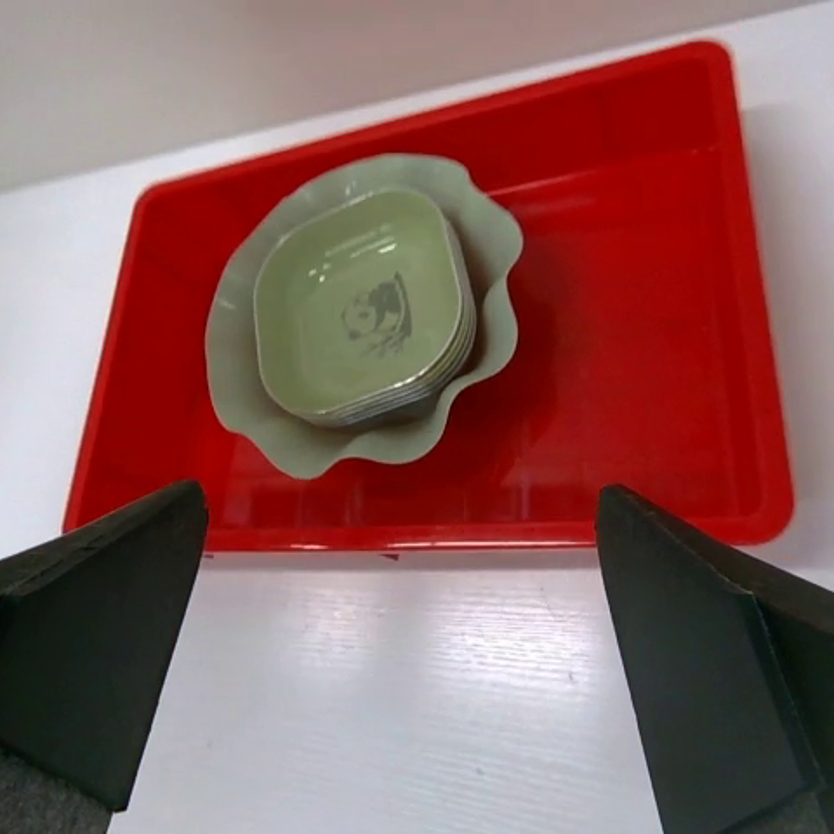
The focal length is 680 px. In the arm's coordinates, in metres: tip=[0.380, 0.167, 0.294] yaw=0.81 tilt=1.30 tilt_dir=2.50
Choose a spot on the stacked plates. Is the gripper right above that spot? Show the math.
Stacked plates: at (358, 313)
Going straight down, the gripper lands at: (610, 624)
Error right in the image ≈ -0.142 m
Error up in the image ≈ 0.207 m
Image right, in the arm's axes = (cos(yaw), sin(yaw)) = (cos(0.81), sin(0.81)) = (0.689, 0.724)
Image up, in the arm's axes = (-sin(yaw), cos(yaw)) = (-0.724, 0.689)
Move = error right * image right + error up * image up = -0.142 * (0.689, 0.724) + 0.207 * (-0.724, 0.689) = (-0.248, 0.040) m
Target = tip + move = (0.380, 0.167) + (-0.248, 0.040) = (0.132, 0.207) m
Length of the move = sqrt((-0.248)^2 + 0.040^2) = 0.251 m
Lined up (within 0.02 m)? 0.251 >= 0.02, so no
